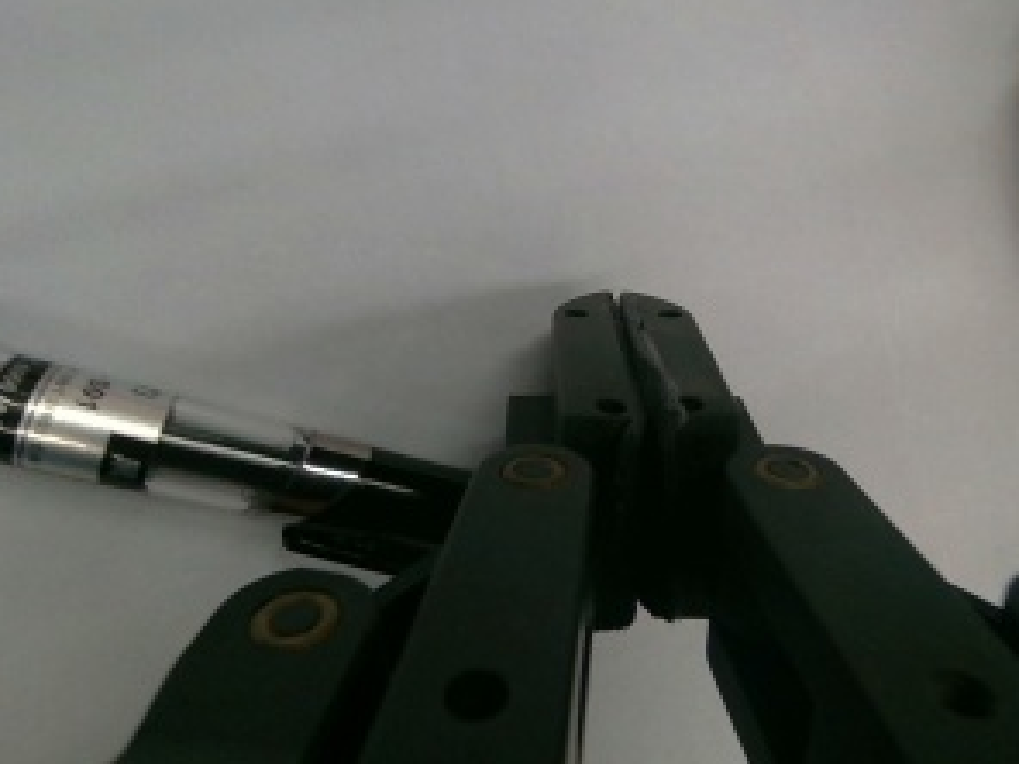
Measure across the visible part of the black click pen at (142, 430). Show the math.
Actual size: about 1.0 cm
Endpoints: (129, 485), (152, 392)
Size in pixels = sqrt((152 - 129)^2 + (485 - 392)^2) = 96 px
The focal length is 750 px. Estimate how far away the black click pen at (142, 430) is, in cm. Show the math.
Distance from the camera = focal length * actual size / size in pixels = 750 * 1.0 / 96 = 7.8 cm
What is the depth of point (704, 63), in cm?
11.6
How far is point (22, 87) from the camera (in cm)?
8.3
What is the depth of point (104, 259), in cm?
8.7
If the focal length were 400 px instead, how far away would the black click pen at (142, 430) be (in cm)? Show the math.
Distance from the camera = focal length * actual size / size in pixels = 400 * 1.0 / 96 = 4.2 cm
